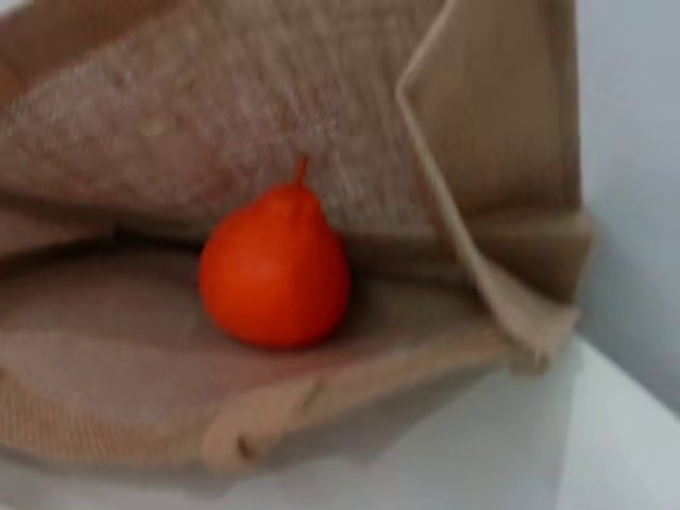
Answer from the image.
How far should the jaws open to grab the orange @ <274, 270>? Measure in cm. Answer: To fit around the orange @ <274, 270>, the fingers should spread 7.5 centimetres.
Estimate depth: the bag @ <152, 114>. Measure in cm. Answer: The camera is separated from the bag @ <152, 114> by 29.6 centimetres.
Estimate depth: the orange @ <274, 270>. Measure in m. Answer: The orange @ <274, 270> is at a depth of 0.306 metres.
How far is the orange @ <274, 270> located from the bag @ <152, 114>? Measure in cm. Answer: The orange @ <274, 270> and the bag @ <152, 114> are 9.1 centimetres apart.
